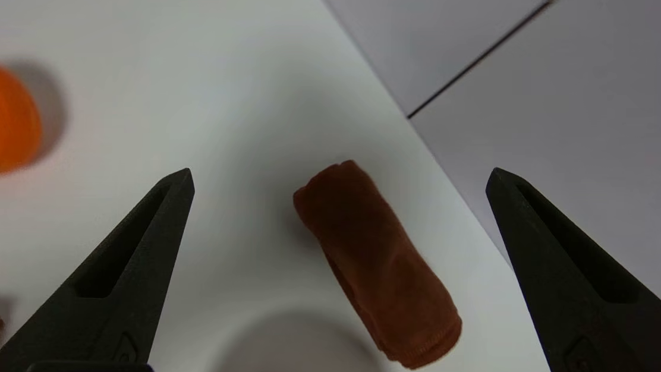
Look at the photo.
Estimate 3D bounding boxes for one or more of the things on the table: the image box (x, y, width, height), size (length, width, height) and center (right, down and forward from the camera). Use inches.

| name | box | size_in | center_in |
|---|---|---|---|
| brown folded cloth | [294, 160, 168, 209] | [6.0, 2.4, 2.4] | [1.2, 2.4, 11.6] |

